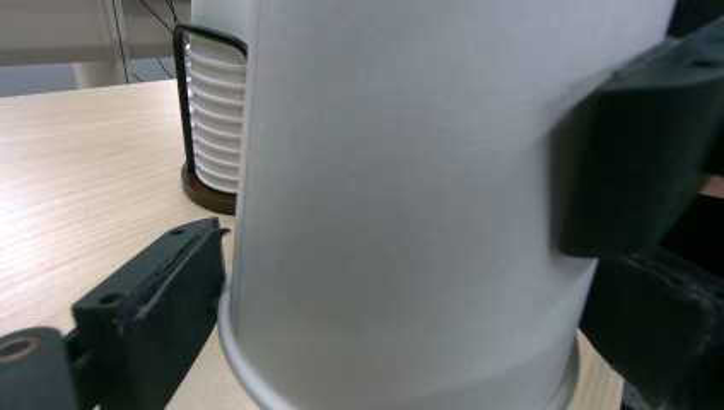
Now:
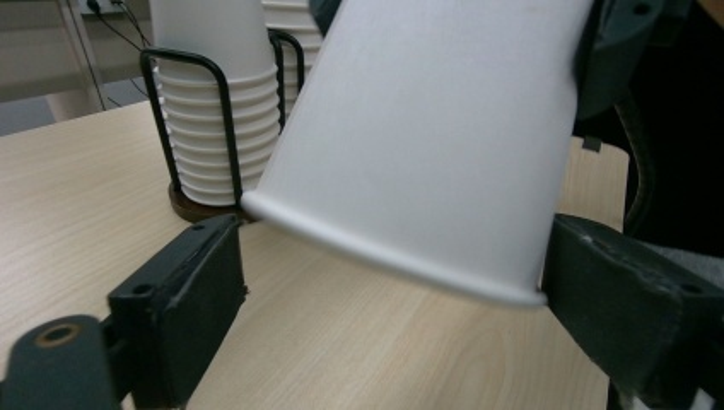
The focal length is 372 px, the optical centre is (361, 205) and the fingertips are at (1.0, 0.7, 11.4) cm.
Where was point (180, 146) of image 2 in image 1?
[200, 126]
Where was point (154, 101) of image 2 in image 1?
[181, 78]
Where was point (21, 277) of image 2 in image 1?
[21, 238]
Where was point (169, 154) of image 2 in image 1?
[188, 134]
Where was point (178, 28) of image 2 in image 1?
[216, 6]
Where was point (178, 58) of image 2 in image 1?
[212, 37]
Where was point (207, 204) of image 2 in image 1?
[218, 189]
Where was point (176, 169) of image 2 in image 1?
[193, 150]
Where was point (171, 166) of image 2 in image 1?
[188, 146]
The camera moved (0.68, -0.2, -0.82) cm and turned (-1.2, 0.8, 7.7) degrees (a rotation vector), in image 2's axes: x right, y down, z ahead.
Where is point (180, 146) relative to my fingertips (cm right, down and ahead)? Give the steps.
Same point in image 1: (200, 126)
Lens distortion: small
With the camera's turn undone = (200, 126) rotated by (1.2, -0.8, -7.7) degrees = (183, 140)
Disparity in y = 140 - 146 = -6 px, too small to triangulate
Estimated depth ~ 27.1 cm
Right of the camera = (x - centre x) * depth / focal length = (180 - 361) * 27.1 / 372 = -13.2 cm
Down from the camera = (y - centre y) * depth / focal length = (146 - 205) * 27.1 / 372 = -4.3 cm
Offset = (right, down, depth) - fingertips = (-13.2, -4.3, 27.1) - (1.0, 0.7, 11.4) = (-14.2, -5.0, 15.7) cm
Would closing now pinch that exact spot? no
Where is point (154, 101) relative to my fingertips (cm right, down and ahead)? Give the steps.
Same point in image 1: (181, 78)
Lens distortion: small
With the camera's turn undone = (181, 78) rotated by (1.2, -0.8, -7.7) degrees = (157, 94)
Disparity in y = 94 - 101 = -7 px, too small to triangulate
Estimated depth ~ 26.3 cm
Right of the camera ~ -14.8 cm
Down from the camera ~ -7.4 cm
Offset = (right, down, depth) - fingertips = (-14.8, -7.4, 26.3) - (1.0, 0.7, 11.4) = (-15.8, -8.1, 14.9) cm
Would closing now pinch that exact spot? no
